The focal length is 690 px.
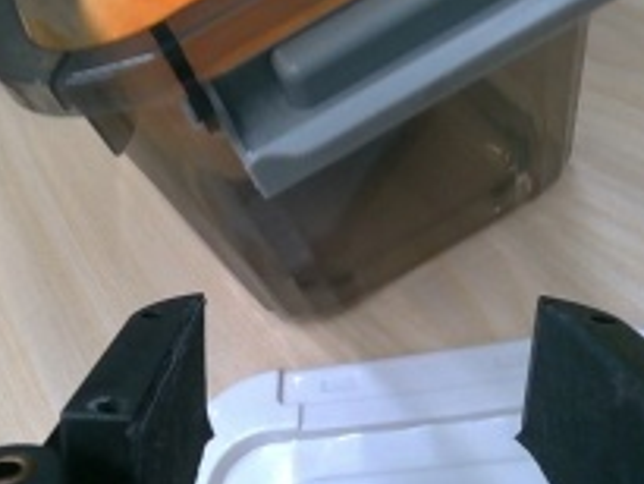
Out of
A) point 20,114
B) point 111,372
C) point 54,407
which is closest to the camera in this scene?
point 111,372

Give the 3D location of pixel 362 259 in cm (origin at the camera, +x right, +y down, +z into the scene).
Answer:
(1.3, 0.6, 22.1)

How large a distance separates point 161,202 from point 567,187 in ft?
0.550

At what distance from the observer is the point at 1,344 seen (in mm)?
279

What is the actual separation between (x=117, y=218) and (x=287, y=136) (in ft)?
0.610

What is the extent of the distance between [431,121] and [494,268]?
0.215 ft

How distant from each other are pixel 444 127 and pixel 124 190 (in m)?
0.176

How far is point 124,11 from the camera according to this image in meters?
0.209

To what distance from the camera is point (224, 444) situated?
20.4 cm

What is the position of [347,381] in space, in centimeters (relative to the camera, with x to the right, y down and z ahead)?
(0.8, 4.5, 21.5)

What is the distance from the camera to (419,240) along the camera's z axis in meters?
0.228

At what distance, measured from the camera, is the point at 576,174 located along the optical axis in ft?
0.805

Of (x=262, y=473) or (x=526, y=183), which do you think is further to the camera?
(x=526, y=183)

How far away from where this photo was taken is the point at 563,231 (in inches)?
9.17

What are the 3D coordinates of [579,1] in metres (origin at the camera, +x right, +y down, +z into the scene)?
(0.051, -0.048, 0.142)

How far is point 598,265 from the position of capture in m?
0.221

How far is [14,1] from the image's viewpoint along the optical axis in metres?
0.159

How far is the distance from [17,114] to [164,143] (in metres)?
0.266

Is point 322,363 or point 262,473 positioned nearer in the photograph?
point 262,473

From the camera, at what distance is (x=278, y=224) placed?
7.63 inches

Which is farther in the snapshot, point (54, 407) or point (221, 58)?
point (54, 407)

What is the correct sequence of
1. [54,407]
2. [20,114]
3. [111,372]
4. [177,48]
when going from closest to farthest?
[111,372], [177,48], [54,407], [20,114]
